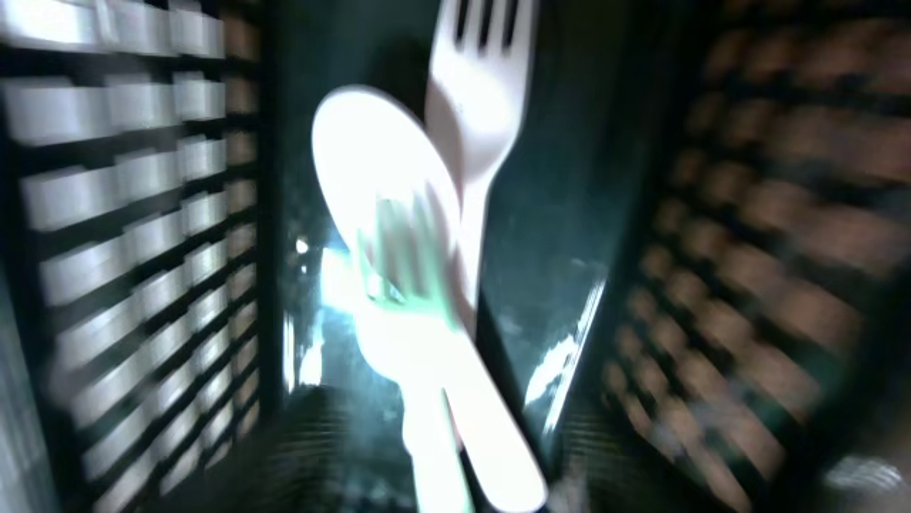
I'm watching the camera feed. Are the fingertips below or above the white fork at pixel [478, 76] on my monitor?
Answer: Below
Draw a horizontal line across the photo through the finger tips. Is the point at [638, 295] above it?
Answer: Yes
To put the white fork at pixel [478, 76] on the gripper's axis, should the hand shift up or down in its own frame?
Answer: Up
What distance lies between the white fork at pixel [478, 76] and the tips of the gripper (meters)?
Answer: Approximately 0.079 m
